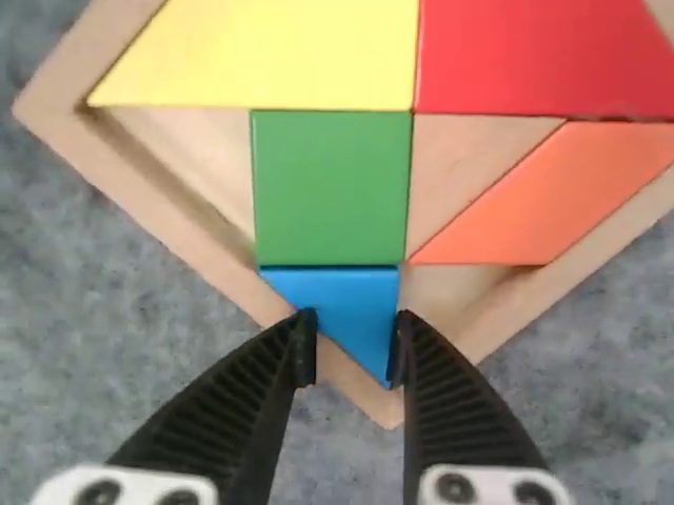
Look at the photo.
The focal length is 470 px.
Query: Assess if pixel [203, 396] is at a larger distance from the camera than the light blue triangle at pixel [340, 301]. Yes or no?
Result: no
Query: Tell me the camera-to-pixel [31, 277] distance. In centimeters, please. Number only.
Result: 11.9
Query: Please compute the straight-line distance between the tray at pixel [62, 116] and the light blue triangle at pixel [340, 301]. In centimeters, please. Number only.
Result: 7.3
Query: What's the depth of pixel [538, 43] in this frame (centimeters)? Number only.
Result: 9.8
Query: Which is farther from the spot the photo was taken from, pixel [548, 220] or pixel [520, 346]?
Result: pixel [520, 346]
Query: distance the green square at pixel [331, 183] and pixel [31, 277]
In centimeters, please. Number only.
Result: 7.9
